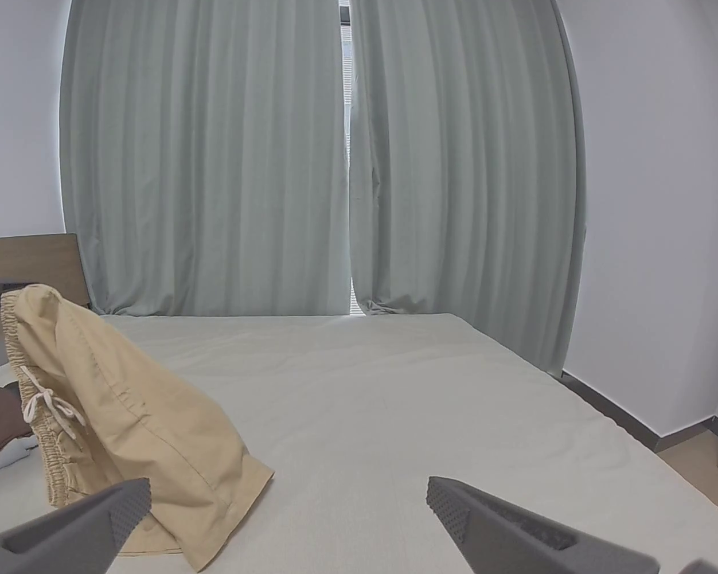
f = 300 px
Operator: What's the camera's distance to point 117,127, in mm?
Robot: Roughly 1113 millimeters
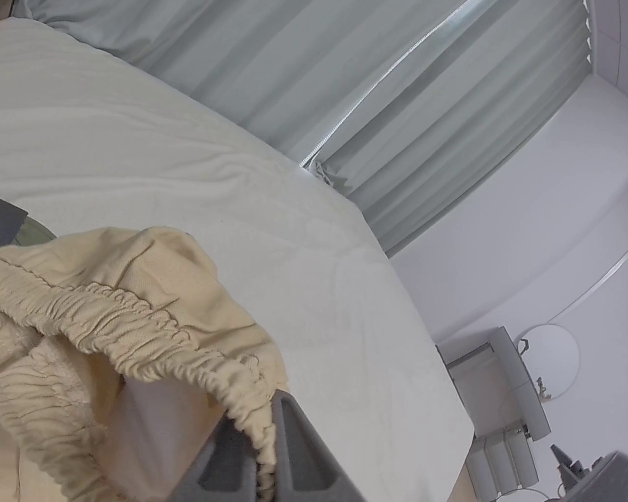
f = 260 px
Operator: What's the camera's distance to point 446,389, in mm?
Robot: Roughly 931 millimeters
